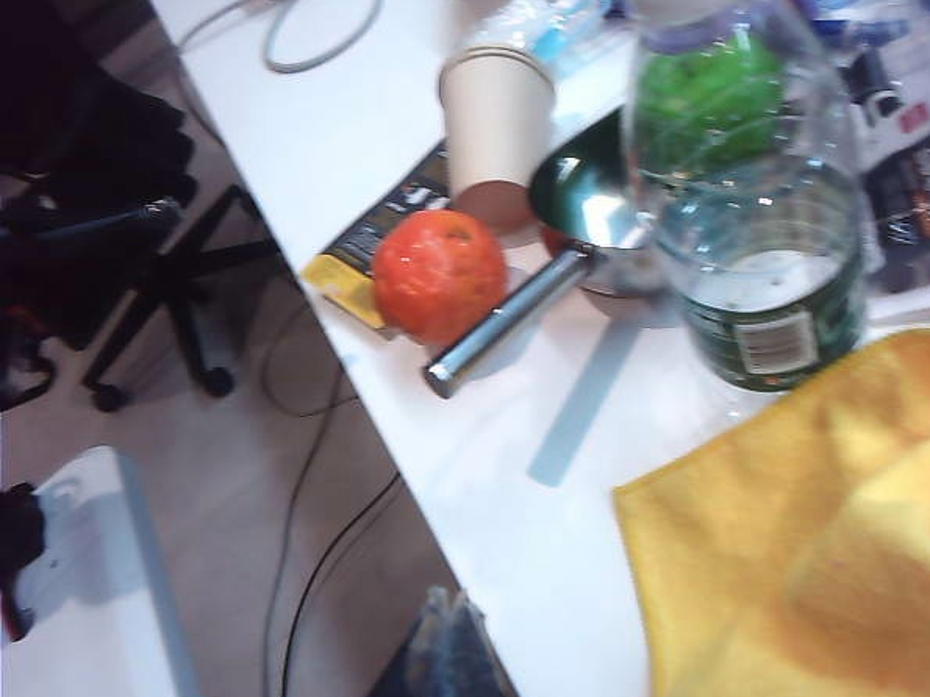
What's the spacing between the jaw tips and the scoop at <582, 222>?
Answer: 12.5 in
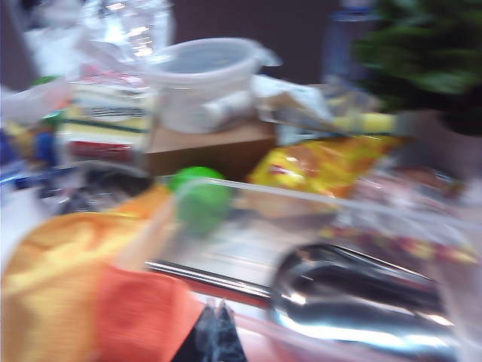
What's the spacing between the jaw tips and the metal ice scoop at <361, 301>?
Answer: 9.3 in
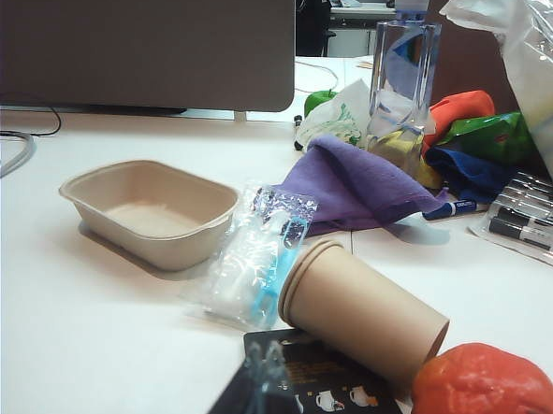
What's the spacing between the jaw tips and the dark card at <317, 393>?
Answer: 7.8 in
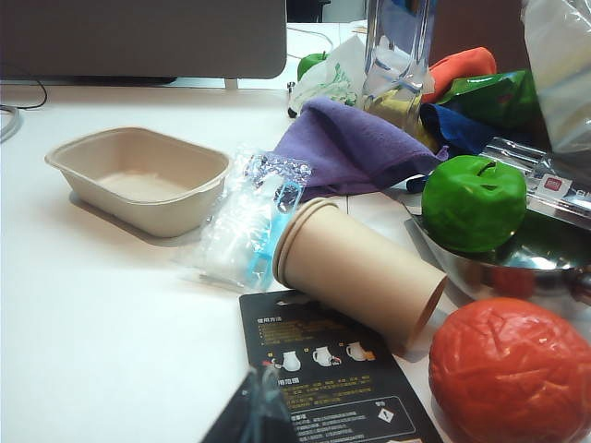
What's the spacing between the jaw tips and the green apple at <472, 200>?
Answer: 10.6 in
